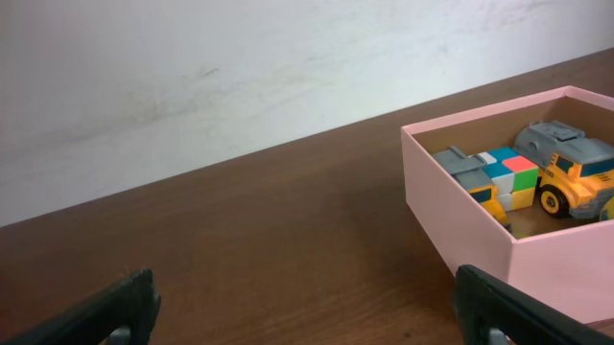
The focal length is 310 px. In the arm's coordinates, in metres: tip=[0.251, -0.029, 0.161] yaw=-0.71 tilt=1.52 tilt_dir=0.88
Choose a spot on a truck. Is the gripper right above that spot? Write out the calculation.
Truck: pixel (572, 157)
Spot straight below the gripper: below the picture
Gap right in the picture ~ 0.228 m
Gap up in the picture ~ 0.191 m
Picture right, in the arm's axes = (cos(yaw), sin(yaw)) = (cos(-0.71), sin(-0.71)) = (0.758, -0.652)
Picture up, in the arm's axes = (-sin(yaw), cos(yaw)) = (0.652, 0.758)
Move = gap right * picture right + gap up * picture up = 0.228 * (0.758, -0.652) + 0.191 * (0.652, 0.758) = (0.297, -0.004) m
Goal = tip + move = (0.251, -0.029) + (0.297, -0.004) = (0.548, -0.033) m
Length of the move = sqrt(0.297**2 + (-0.004)**2) = 0.297 m
Lined up (within 0.02 m)? 0.297 >= 0.02, so no
